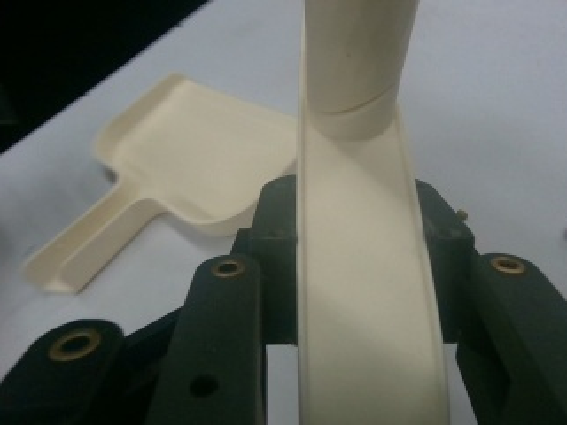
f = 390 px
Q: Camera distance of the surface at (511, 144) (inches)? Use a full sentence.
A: The surface at (511, 144) has a depth from the camera of 7.8in.
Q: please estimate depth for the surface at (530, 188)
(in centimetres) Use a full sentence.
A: The distance between the lens and the surface at (530, 188) is 17.8cm.
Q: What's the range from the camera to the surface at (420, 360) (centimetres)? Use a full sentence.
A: The estimated depth of the surface at (420, 360) from the camera is 6.4cm.
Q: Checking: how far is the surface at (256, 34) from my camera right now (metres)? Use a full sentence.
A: The distance from the camera to the surface at (256, 34) is 0.361m.
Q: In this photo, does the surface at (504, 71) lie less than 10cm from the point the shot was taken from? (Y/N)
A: N
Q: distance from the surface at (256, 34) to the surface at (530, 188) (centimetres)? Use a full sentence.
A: In the real scene, the surface at (256, 34) and the surface at (530, 188) are separated by 28.0cm, point to point.
